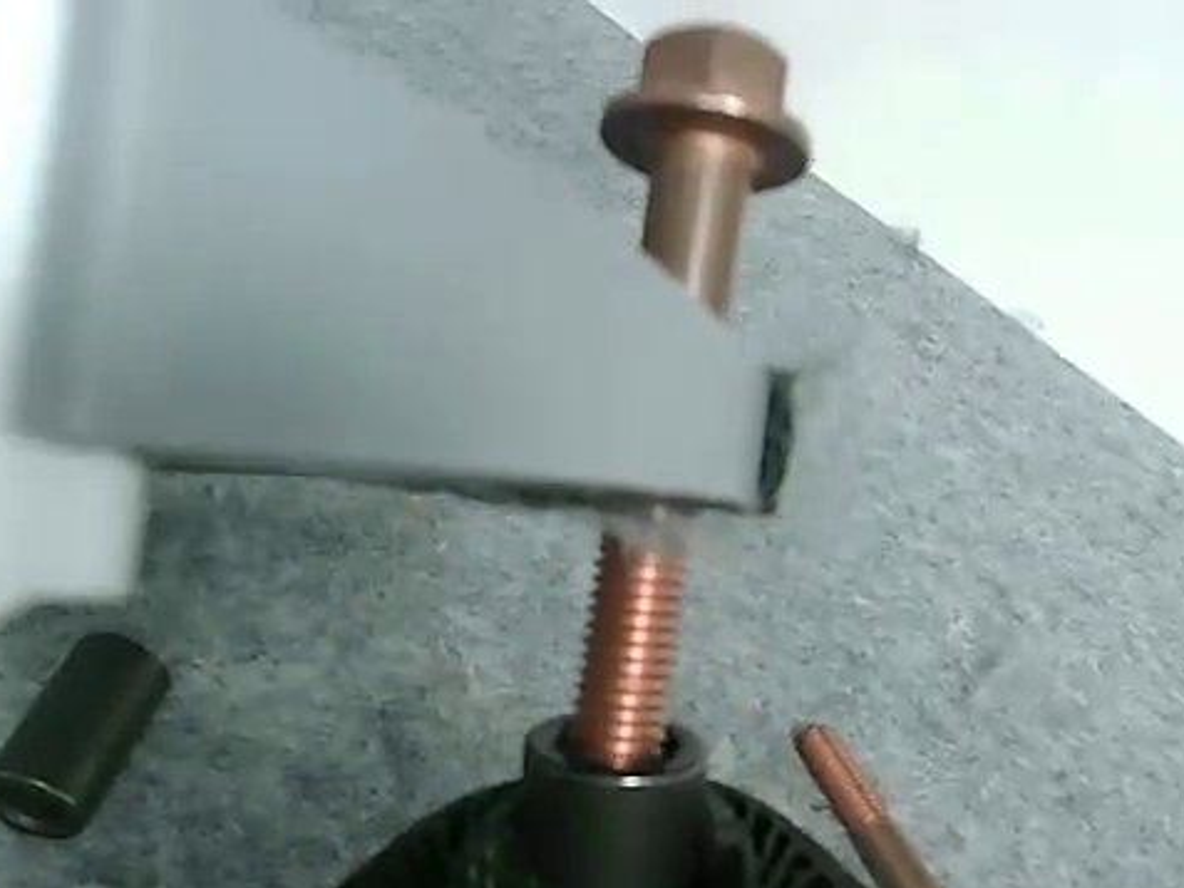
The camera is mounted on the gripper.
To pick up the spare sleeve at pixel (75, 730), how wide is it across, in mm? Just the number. 18
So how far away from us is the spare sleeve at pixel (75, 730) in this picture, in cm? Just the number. 19.1
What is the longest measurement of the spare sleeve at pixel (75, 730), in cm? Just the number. 3.8
